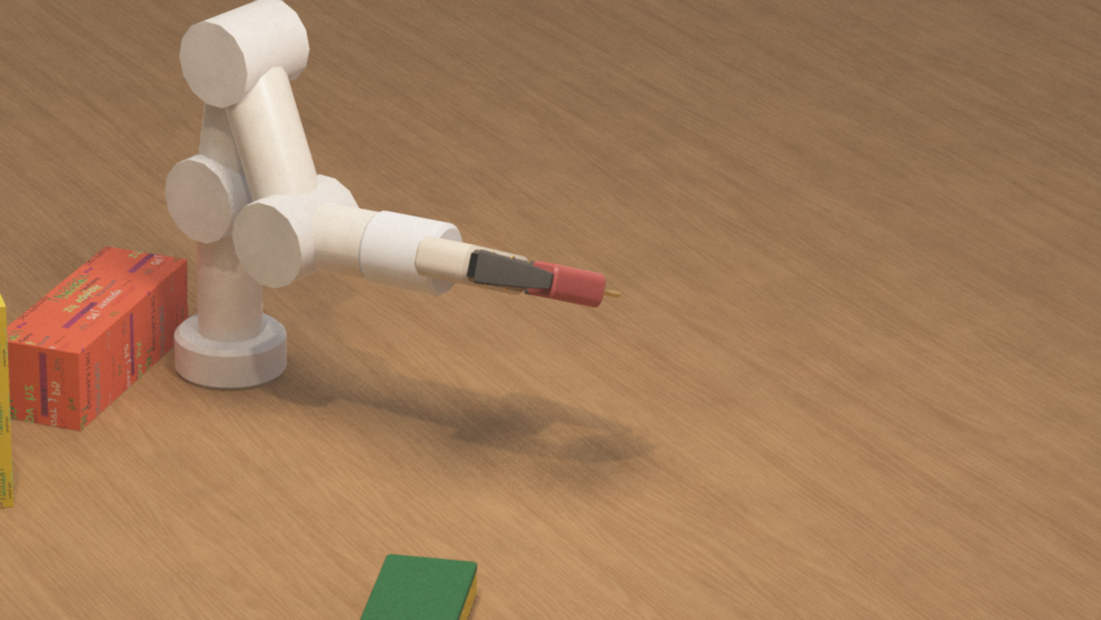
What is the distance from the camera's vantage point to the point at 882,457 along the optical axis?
9.008 ft

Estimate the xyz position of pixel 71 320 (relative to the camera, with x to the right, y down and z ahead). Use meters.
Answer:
(-0.378, 0.008, 2.782)

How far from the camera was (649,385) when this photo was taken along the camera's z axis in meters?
2.86

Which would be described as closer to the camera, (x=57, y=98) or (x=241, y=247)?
(x=241, y=247)

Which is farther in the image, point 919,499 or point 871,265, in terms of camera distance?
point 871,265

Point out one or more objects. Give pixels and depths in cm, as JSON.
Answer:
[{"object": "charger", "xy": [573, 286], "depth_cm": 260.2}]

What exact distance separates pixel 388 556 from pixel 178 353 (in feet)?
1.29

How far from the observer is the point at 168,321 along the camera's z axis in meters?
2.88

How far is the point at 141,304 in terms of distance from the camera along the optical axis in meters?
2.83

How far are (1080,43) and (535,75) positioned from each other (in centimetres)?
58.0

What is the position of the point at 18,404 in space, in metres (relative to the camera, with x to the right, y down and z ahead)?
(-0.416, 0.074, 2.762)

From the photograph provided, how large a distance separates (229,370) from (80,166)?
0.52 m

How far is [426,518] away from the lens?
2.63 meters

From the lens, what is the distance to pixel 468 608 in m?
2.49

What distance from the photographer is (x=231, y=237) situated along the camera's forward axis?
2.79 metres

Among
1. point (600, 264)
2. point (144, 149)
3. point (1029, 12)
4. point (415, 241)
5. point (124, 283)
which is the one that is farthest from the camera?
point (1029, 12)

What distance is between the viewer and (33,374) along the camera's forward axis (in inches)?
108.15

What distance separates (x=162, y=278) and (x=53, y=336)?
14.0 cm
